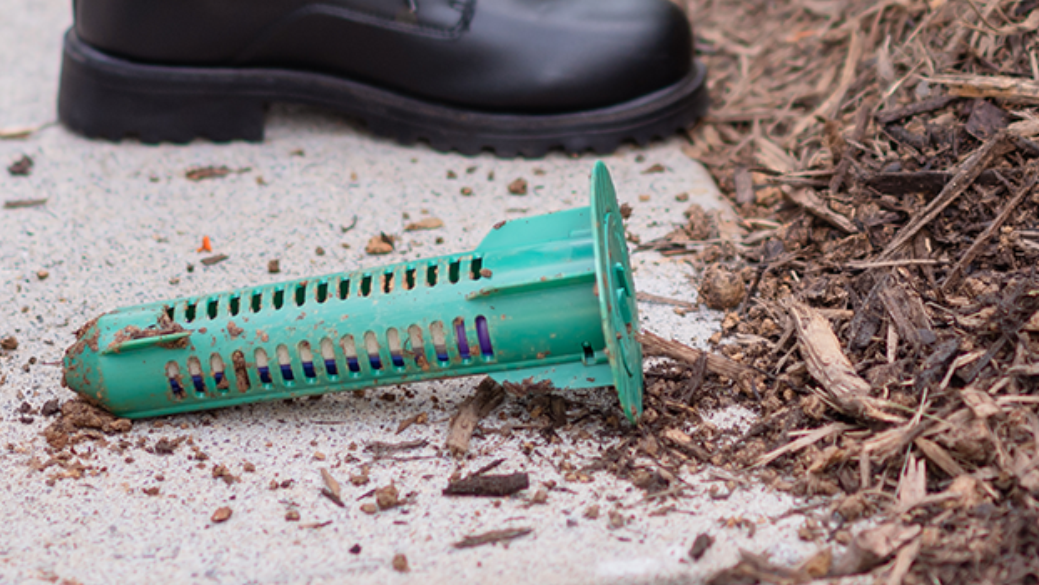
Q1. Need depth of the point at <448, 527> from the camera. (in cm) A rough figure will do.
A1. Depth: 125 centimetres.

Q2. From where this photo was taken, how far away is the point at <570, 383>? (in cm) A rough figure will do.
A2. It's about 129 centimetres away.

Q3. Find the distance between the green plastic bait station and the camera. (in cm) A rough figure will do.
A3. I'd estimate 128 centimetres.

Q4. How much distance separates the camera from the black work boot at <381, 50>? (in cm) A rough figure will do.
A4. 151 centimetres from the camera.

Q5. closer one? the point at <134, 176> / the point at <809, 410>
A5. It looks like the point at <809, 410> is nearer.

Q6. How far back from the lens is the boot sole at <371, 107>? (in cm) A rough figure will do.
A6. Its depth is about 153 centimetres.

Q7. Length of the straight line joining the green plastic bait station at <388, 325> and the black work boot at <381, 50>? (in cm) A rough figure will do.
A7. My estimate is 26 centimetres.

